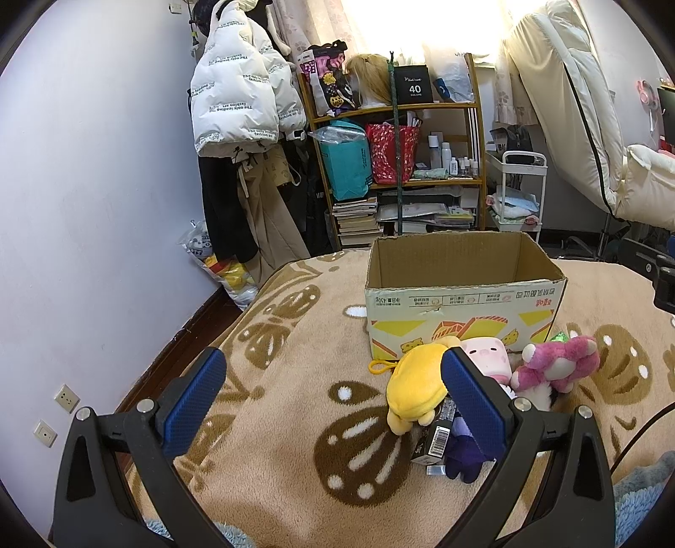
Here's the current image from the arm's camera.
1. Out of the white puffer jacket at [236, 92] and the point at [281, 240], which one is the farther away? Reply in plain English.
Of the white puffer jacket at [236, 92] and the point at [281, 240], the more remote from the camera is the point at [281, 240].
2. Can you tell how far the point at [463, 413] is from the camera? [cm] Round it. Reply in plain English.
The estimated depth of the point at [463, 413] from the camera is 8 centimeters.
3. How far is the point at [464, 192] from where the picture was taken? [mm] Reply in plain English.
The distance between the lens and the point at [464, 192] is 996 millimeters.
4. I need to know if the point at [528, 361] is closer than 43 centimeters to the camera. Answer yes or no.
Yes
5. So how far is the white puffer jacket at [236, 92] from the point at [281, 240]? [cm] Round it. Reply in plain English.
Taking depth into account, the white puffer jacket at [236, 92] and the point at [281, 240] are 67 centimeters apart.
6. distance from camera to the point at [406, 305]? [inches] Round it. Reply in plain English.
The depth of the point at [406, 305] is 10 inches.
